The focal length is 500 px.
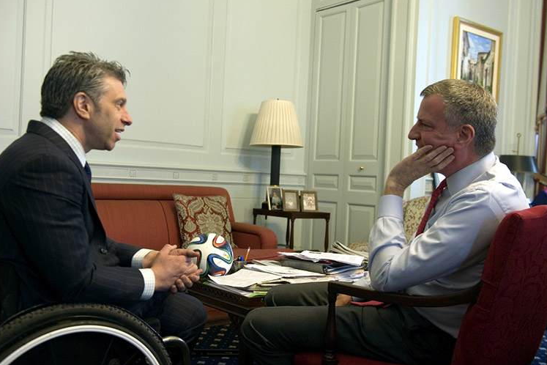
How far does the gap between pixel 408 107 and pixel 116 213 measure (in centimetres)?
254

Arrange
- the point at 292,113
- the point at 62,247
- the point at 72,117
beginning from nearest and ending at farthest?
the point at 62,247 → the point at 72,117 → the point at 292,113

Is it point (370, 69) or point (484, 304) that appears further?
point (370, 69)

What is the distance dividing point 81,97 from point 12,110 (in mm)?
2376

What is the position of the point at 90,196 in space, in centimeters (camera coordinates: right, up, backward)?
(-48, -4, -132)

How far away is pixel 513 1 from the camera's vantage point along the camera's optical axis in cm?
548

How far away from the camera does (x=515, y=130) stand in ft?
18.0

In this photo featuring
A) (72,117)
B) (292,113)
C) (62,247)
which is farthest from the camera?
(292,113)

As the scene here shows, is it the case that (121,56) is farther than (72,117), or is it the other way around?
(121,56)

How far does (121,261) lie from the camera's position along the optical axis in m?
1.77

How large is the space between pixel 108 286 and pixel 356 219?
370 cm

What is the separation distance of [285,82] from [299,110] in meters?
0.33

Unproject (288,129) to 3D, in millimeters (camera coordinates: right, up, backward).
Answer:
(129, 468, -4448)

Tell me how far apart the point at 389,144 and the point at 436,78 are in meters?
0.80

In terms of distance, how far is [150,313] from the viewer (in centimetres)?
158

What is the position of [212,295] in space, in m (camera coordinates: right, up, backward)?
(-0.24, -0.44, -1.99)

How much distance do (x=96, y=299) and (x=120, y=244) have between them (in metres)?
0.57

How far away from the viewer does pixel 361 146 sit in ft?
15.6

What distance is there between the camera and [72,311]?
42.1 inches

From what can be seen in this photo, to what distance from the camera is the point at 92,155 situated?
12.3ft

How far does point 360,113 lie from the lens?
15.6ft

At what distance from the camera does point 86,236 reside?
1246 mm

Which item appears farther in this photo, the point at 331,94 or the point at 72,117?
the point at 331,94
